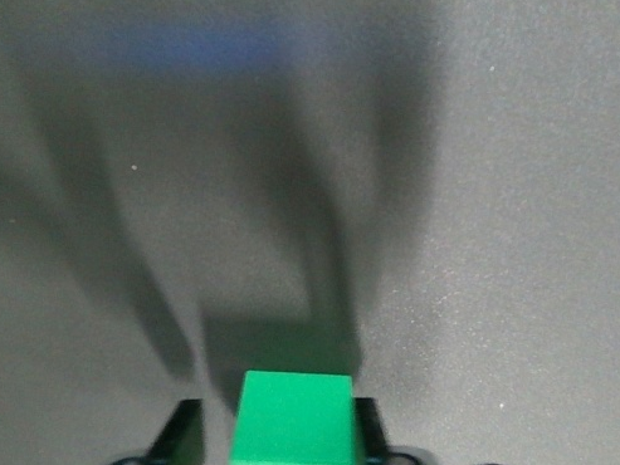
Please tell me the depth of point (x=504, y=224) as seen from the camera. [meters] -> About 0.128 meters from the camera.
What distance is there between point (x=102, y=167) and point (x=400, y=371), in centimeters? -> Straight line: 10.6 centimeters.
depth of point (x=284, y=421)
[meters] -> Maybe 0.138 meters.
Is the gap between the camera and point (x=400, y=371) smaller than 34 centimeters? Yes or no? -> Yes.
